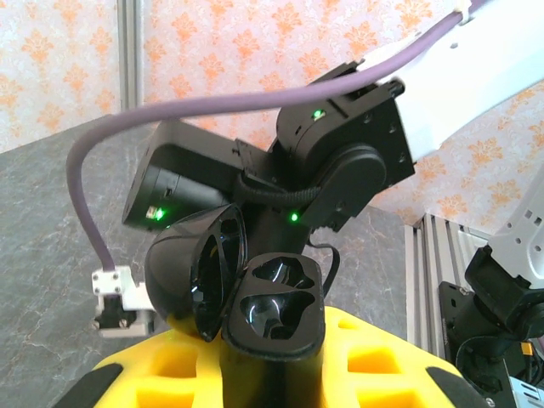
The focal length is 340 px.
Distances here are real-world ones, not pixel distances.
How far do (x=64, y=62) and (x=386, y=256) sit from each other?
2.258 ft

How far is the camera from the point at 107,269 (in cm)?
22.2

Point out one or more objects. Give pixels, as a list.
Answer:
- purple cable (76,182)

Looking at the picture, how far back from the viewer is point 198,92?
755 mm

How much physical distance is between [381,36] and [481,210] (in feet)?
1.284

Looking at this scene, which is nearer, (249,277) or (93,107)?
(249,277)

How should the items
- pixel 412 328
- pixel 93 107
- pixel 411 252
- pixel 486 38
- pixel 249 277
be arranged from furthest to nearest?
1. pixel 93 107
2. pixel 411 252
3. pixel 412 328
4. pixel 486 38
5. pixel 249 277

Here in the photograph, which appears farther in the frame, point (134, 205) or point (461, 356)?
point (461, 356)

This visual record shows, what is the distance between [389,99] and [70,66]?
2.247 feet

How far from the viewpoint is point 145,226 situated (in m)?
0.192

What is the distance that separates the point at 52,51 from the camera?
0.599 m

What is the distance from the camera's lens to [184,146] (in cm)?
17.9

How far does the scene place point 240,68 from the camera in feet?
2.281

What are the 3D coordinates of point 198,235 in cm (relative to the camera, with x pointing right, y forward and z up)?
(-1.5, 7.0, -0.7)

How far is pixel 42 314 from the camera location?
351 millimetres

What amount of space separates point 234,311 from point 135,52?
815 millimetres

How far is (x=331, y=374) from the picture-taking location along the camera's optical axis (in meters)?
0.060

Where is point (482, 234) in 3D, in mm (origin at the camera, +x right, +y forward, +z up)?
(436, 674, -60)
